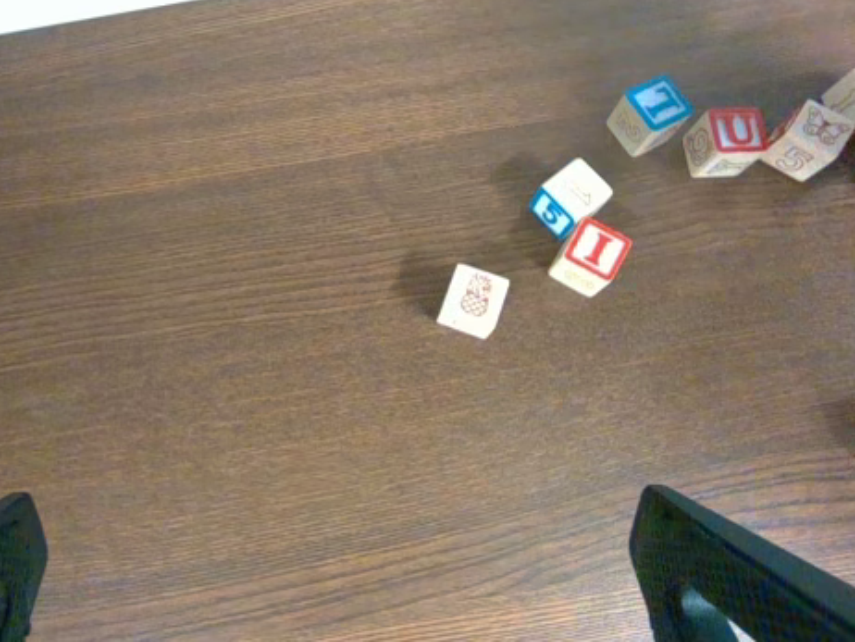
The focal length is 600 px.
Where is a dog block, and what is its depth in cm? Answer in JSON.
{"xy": [724, 141], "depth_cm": 35.5}
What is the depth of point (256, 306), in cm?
37.1
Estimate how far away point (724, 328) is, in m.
0.35
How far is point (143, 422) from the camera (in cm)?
35.4
